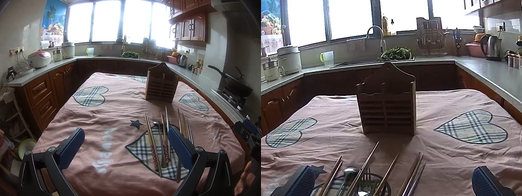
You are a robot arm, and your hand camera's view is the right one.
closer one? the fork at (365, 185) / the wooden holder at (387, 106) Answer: the fork
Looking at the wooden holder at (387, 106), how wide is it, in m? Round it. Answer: 0.15 m
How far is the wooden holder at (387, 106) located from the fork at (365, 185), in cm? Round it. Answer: 21 cm
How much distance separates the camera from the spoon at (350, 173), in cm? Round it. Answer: 35 cm
